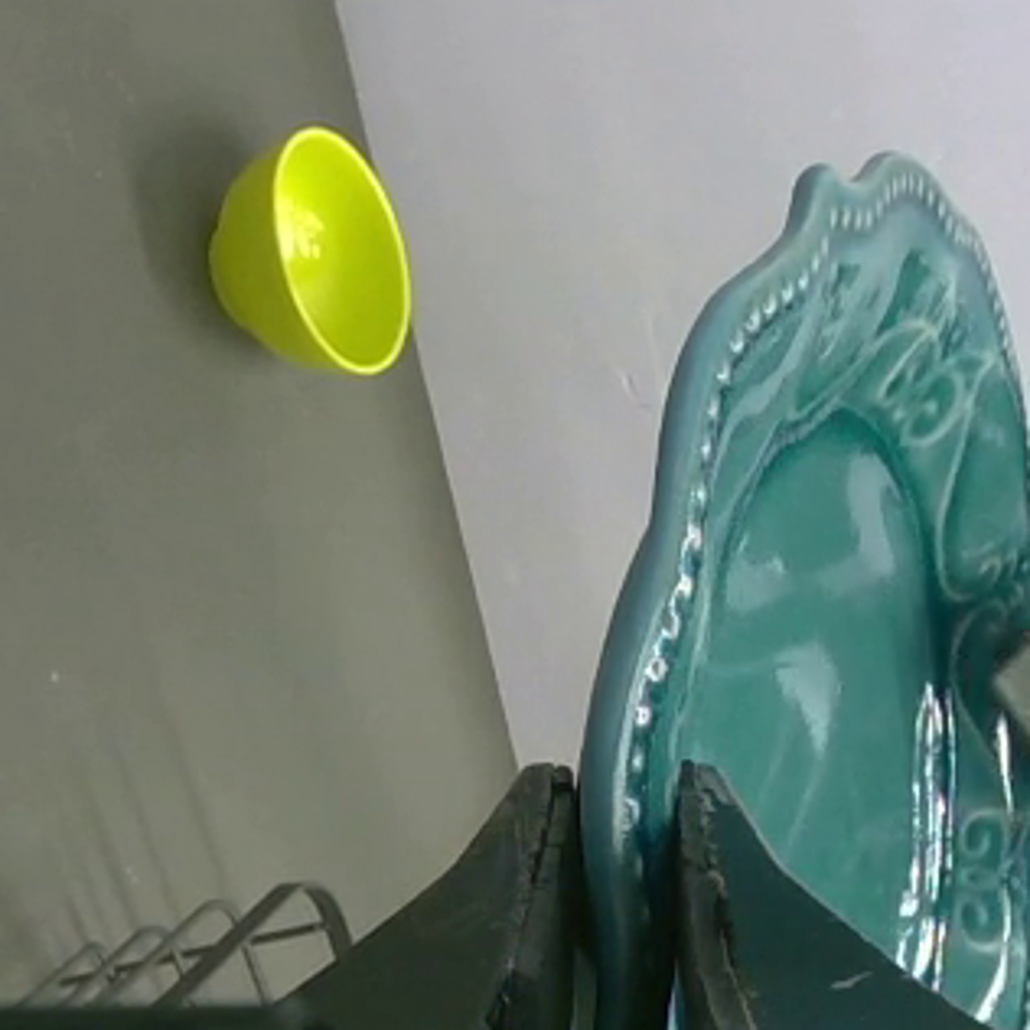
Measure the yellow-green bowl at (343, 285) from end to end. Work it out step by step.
Actual size ≈ 10.5 cm
Endpoints: (309, 128), (309, 363)
Apparent size = 363 - 128 = 235 px
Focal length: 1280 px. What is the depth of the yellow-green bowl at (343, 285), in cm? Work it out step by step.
Distance from the camera = focal length × actual size / apparent size = 1280 × 10.5 / 235 = 57.2 cm
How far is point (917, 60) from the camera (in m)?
0.673
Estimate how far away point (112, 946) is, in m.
0.491
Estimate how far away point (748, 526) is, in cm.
18.2
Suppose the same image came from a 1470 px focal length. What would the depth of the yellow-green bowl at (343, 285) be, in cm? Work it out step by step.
Distance from the camera = focal length × actual size / apparent size = 1470 × 10.5 / 235 = 65.7 cm
